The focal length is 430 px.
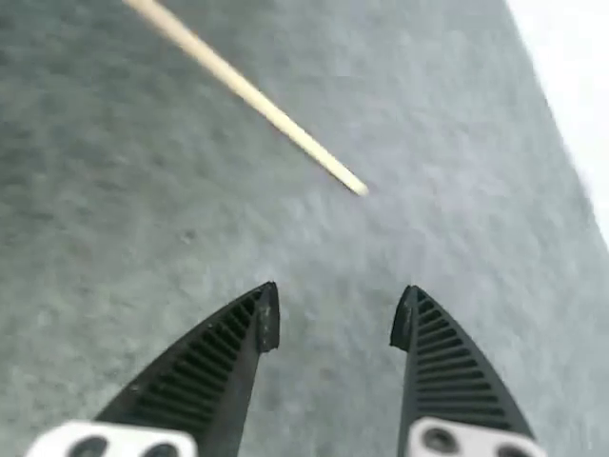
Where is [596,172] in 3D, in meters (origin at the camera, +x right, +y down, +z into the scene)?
(0.170, -0.030, 0.250)

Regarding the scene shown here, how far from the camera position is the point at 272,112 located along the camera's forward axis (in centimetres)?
18.1

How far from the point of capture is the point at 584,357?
0.799ft

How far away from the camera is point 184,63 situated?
0.17 m

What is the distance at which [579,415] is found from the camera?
0.783ft

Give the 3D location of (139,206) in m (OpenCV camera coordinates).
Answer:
(-0.058, -0.007, 0.157)

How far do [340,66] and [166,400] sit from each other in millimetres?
161

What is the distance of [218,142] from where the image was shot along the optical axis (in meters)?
0.17

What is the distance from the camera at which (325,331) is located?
181 mm

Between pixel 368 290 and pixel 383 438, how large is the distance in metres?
0.06

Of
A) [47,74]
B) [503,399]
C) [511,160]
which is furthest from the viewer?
[511,160]

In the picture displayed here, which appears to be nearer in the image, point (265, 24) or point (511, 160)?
point (265, 24)

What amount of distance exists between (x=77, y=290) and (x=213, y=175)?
0.06m

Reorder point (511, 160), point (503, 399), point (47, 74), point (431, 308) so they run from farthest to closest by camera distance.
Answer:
1. point (511, 160)
2. point (47, 74)
3. point (431, 308)
4. point (503, 399)

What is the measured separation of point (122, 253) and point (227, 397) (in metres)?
0.08

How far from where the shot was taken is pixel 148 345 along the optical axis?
153 millimetres

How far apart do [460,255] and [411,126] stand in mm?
68

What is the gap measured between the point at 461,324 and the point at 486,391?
0.13 meters

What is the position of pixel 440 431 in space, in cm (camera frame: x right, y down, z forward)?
(2.4, 3.6, 7.6)

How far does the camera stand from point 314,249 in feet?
0.60

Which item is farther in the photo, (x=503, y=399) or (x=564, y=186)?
(x=564, y=186)

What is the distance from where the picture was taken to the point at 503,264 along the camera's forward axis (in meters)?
0.23
